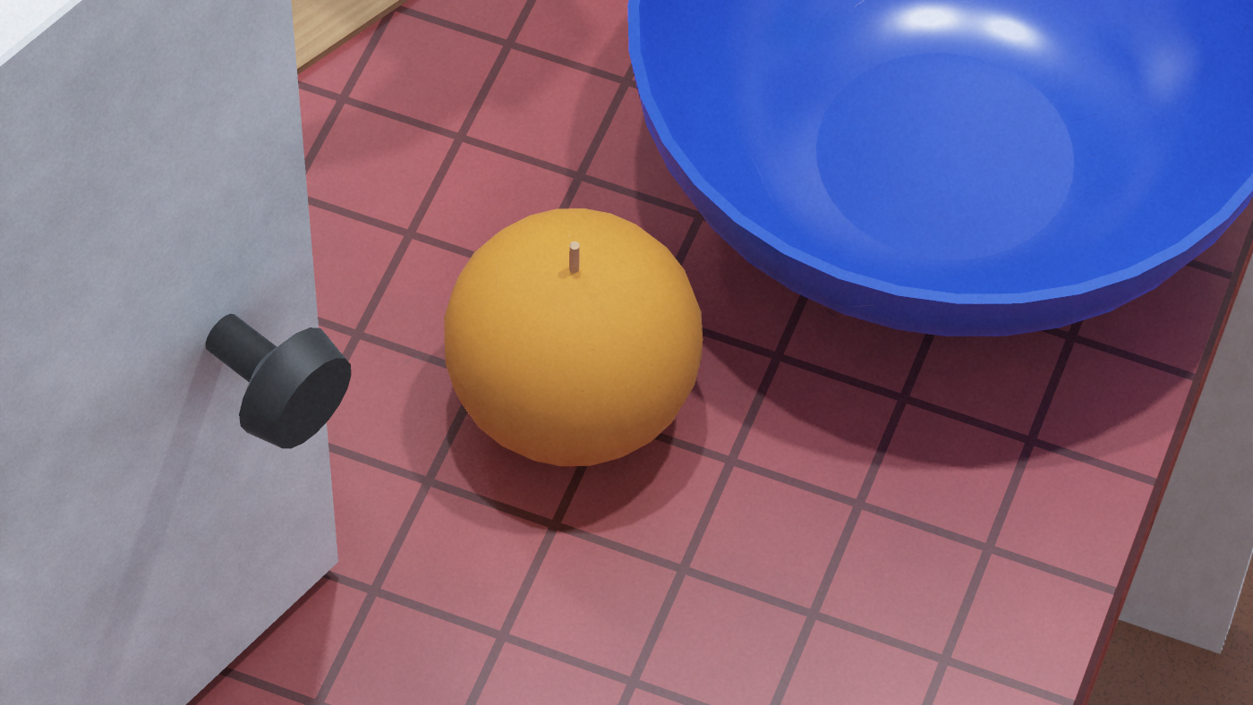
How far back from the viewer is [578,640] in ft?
3.149

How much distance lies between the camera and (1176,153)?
1029mm

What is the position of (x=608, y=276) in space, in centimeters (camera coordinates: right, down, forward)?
(-0.5, -1.9, 94.8)

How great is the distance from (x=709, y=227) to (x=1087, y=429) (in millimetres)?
117

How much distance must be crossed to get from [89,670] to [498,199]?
0.209 meters

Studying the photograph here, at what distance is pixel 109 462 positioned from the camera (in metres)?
0.833

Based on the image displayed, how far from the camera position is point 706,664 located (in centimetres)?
95.7

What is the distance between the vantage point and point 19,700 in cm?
86.6

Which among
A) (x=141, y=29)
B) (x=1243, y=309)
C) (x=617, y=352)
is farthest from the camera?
(x=1243, y=309)

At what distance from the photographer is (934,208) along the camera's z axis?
1.032 m

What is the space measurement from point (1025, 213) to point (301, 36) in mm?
207

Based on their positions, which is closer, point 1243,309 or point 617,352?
point 617,352

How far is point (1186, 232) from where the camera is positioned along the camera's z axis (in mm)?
1001

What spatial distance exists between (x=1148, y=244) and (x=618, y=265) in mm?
152

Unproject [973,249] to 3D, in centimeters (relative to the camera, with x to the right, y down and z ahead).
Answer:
(9.3, -2.8, 102.4)

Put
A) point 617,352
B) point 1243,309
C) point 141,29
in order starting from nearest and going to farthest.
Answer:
point 141,29
point 617,352
point 1243,309

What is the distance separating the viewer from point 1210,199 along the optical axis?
3.296 ft

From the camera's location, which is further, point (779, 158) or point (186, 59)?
point (779, 158)

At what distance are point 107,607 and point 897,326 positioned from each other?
219mm

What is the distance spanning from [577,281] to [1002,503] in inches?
5.07

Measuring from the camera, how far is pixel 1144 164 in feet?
3.393

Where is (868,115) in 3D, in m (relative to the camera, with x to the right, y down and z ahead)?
(0.067, -0.065, 1.049)

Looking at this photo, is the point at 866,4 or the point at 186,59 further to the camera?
the point at 866,4
